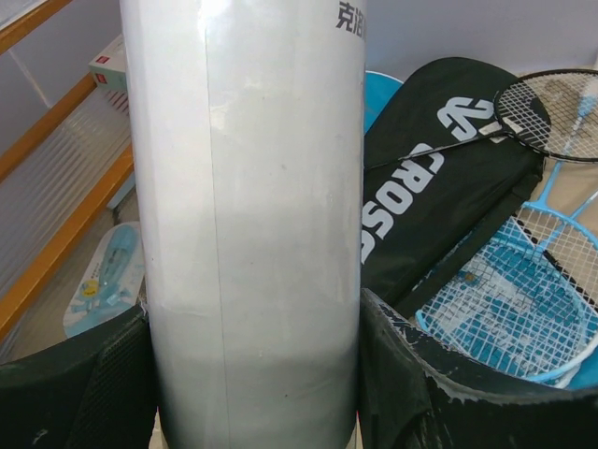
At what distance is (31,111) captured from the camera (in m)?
0.450

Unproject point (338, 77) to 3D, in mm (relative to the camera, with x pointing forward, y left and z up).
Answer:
(89, -9, 32)

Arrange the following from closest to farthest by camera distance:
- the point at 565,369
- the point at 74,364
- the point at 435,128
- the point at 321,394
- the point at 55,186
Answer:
the point at 74,364 → the point at 321,394 → the point at 565,369 → the point at 55,186 → the point at 435,128

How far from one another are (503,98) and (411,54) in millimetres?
160

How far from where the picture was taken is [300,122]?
84 millimetres

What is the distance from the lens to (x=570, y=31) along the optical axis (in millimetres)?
663

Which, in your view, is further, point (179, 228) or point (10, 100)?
point (10, 100)

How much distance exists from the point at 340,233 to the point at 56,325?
1.538ft

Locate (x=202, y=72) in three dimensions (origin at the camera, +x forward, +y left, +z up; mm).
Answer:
(80, 19, 30)

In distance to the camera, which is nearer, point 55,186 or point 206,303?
point 206,303

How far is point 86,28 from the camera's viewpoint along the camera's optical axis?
1.637 ft

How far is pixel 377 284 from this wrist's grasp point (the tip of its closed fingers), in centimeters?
33.9

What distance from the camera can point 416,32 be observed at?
2.061 feet

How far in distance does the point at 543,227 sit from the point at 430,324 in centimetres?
20.8

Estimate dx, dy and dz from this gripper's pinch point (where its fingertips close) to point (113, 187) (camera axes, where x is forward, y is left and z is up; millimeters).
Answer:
(236, 169, 62)

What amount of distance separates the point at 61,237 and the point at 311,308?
0.337 metres

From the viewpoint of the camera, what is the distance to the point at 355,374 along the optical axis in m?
0.111

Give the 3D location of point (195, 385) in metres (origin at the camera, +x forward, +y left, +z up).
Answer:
(0.094, 0.025, -0.038)

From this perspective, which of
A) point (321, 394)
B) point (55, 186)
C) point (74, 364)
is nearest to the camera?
point (74, 364)

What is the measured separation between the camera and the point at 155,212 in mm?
90

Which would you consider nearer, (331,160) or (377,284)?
(331,160)

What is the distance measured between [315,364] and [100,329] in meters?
0.054

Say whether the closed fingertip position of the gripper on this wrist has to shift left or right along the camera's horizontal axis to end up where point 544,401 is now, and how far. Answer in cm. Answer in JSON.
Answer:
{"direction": "right", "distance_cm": 3.7}

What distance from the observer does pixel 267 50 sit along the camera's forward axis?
80mm

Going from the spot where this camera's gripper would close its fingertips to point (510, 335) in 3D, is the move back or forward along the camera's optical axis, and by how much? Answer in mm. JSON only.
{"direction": "forward", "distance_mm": 281}

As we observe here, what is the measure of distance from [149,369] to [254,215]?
0.057 m

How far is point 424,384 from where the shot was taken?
7.4 centimetres
